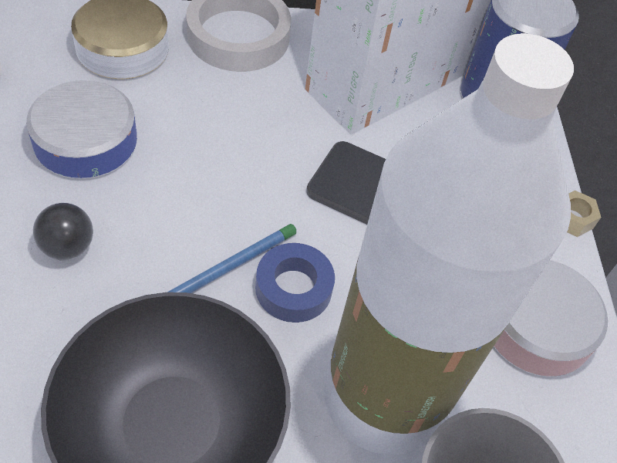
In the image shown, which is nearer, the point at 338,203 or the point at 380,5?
the point at 380,5

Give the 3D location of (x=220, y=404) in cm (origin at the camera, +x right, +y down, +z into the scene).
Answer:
(-6.0, 11.8, 51.6)

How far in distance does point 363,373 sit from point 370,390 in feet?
0.046

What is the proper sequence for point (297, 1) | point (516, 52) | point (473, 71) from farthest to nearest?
1. point (297, 1)
2. point (473, 71)
3. point (516, 52)

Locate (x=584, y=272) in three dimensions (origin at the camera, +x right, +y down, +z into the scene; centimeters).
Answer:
(22.4, 3.3, 61.4)

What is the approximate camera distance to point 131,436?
1.632 feet

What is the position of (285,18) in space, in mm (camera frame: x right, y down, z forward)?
(-22, -203, 723)

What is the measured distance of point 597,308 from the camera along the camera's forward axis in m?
0.554

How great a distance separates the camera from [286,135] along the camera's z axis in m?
0.669

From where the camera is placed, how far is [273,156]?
65.4 centimetres

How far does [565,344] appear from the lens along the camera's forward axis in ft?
1.750

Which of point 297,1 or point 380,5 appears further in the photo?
point 297,1

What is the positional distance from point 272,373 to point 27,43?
1.350 feet

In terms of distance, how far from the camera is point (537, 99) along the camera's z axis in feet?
0.917

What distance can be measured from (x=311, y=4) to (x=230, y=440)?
82.1 cm

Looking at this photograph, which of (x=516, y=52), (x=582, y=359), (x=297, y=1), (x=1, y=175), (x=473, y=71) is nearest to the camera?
(x=516, y=52)

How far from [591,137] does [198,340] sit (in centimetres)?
175.6

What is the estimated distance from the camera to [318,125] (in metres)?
0.680

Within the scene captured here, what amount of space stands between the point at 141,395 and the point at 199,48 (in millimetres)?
340

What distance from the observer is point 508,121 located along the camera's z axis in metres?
0.291

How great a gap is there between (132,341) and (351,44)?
28.9cm

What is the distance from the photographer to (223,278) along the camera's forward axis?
0.578m
